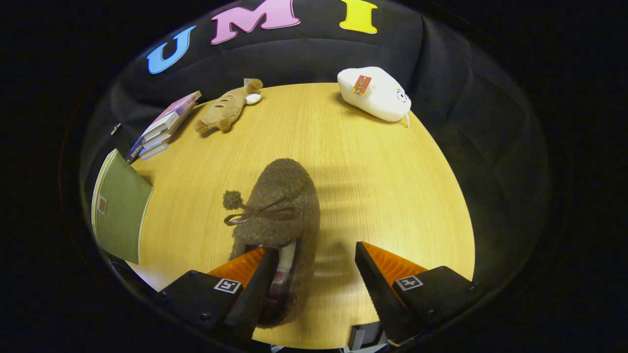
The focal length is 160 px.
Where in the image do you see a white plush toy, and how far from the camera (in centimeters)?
[375, 93], 26.7 centimeters

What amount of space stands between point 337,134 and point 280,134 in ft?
0.390

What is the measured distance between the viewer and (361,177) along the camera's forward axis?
0.252m

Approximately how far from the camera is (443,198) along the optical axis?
22.3cm

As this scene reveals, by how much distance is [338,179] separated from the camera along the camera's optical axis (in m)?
0.252

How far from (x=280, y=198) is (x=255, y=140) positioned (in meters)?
0.220

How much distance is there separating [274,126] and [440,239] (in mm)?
415

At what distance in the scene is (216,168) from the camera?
27.6cm

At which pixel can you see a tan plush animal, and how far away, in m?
(228, 105), 0.322 m

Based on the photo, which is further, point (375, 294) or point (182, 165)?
point (182, 165)

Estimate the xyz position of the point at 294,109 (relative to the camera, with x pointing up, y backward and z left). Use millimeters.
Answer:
(219, -375, 63)

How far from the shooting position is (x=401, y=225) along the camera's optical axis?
20.4 centimetres

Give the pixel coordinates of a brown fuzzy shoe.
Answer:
[282,206]

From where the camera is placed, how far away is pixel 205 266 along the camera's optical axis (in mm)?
171

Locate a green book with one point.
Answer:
[120,206]

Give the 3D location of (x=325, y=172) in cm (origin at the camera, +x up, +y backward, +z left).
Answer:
(2.0, -26.0, -1.1)

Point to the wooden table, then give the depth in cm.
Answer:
[382,186], 24.2 cm

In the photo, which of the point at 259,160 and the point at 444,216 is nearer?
the point at 444,216

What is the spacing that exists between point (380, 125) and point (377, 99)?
7.3 cm

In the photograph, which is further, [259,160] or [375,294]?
[259,160]

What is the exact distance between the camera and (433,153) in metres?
0.280

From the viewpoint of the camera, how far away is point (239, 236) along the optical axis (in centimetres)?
13.3
